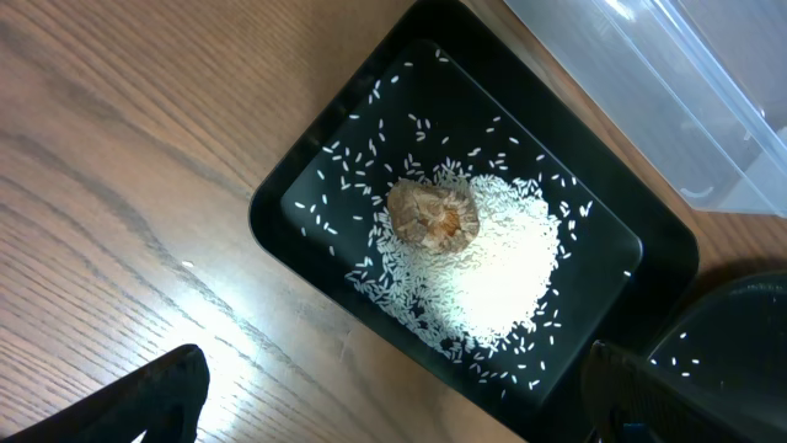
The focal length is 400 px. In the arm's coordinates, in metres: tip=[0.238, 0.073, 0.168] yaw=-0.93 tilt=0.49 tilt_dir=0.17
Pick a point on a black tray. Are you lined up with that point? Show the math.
Black tray: pixel (460, 90)
Where the gripper would land: (331, 266)
Gap right in the image ≈ 0.089 m
Gap up in the image ≈ 0.123 m
Image right, in the arm's axes = (cos(yaw), sin(yaw)) = (cos(-0.93), sin(-0.93)) = (0.598, -0.802)
Image up, in the arm's axes = (-sin(yaw), cos(yaw)) = (0.802, 0.598)
Move = gap right × image right + gap up × image up = 0.089 × (0.598, -0.802) + 0.123 × (0.802, 0.598) = (0.152, 0.002) m
New position = tip + move = (0.238, 0.073) + (0.152, 0.002) = (0.390, 0.075) m
Distance to move = √(0.152² + 0.002²) = 0.152 m
Lined up (within 0.02 m)? 0.152 ≥ 0.02, so no
